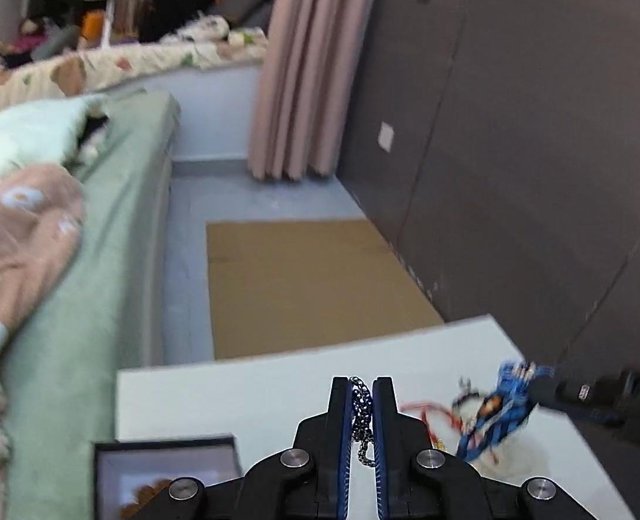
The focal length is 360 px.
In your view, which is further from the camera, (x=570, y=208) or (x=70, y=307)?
(x=570, y=208)

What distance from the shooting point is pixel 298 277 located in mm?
1136

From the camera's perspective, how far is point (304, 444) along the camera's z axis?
0.269ft

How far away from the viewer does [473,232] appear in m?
0.915

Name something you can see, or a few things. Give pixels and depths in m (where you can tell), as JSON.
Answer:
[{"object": "dark-framed box", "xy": [160, 472], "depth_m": 0.213}, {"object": "dark wall", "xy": [561, 150], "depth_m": 0.620}, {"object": "silver chain", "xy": [363, 417]}, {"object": "bed", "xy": [122, 250], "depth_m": 0.470}]

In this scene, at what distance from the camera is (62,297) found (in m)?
0.361

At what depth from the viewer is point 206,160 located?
1607 mm

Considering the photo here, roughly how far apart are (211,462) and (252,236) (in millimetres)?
1106

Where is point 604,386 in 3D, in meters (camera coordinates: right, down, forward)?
(0.143, 0.062, 0.132)

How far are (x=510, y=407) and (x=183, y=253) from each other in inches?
45.27

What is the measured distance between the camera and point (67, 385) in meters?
0.270

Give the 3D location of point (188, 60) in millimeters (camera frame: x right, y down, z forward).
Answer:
(-577, -854, 1299)

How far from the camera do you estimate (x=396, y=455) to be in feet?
0.244

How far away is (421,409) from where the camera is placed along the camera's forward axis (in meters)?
0.308

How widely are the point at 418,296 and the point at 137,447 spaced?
1.042 metres

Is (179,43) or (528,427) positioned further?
(179,43)

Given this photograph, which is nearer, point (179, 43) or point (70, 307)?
point (70, 307)

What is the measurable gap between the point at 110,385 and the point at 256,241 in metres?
0.995
